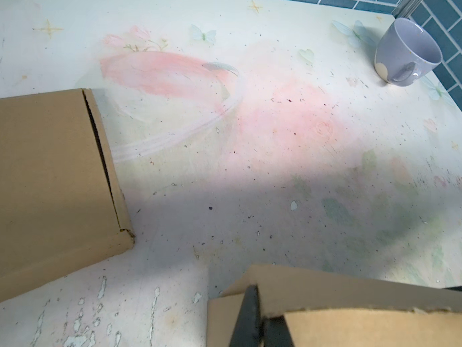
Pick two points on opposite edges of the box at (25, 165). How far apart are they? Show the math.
Real size ≈ 15.2 cm
Opposite edges: (17, 97), (41, 285)
Size in the image = sqrt((41 - 17)^2 + (285 - 97)^2) = 190 px
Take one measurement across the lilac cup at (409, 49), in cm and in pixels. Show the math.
Real size ≈ 13.2 cm
Opposite edges: (381, 77), (427, 32)
Size in the image = sqrt((427 - 381)^2 + (77 - 32)^2) = 64 px
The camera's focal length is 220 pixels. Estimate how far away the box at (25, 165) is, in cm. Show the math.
Depth = focal length * real size / size in the image = 220 * 15.2 / 190 = 17.6 cm
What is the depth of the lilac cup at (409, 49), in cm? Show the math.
Depth = focal length * real size / size in the image = 220 * 13.2 / 64 = 45.4 cm
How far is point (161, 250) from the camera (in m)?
0.225
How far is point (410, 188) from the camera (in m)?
0.379
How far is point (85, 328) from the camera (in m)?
0.185
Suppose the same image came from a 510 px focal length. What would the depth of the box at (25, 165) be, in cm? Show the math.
Depth = focal length * real size / size in the image = 510 * 15.2 / 190 = 40.8 cm
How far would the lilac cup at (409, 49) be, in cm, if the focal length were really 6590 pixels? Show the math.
Depth = focal length * real size / size in the image = 6590 * 13.2 / 64 = 1359.2 cm
